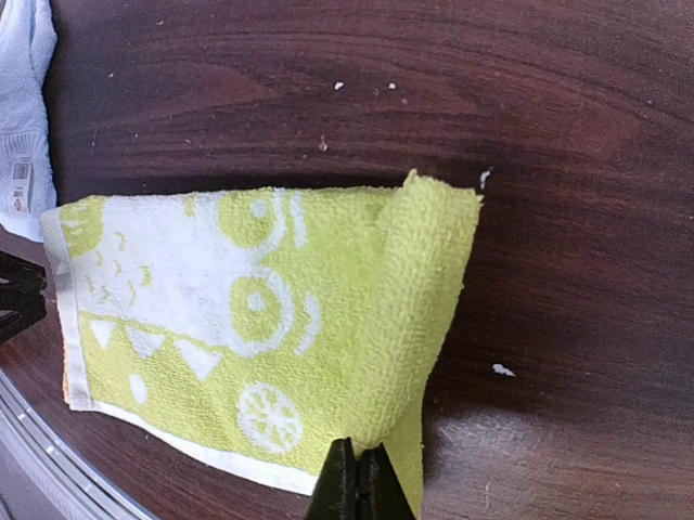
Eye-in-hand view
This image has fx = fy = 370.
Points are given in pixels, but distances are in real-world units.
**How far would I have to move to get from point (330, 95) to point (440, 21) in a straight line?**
54 millimeters

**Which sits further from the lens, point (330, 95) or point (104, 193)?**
point (104, 193)

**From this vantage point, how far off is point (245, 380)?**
136 millimeters

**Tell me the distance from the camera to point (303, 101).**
139 millimeters

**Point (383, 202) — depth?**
113 millimeters

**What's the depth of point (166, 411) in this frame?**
145 millimeters

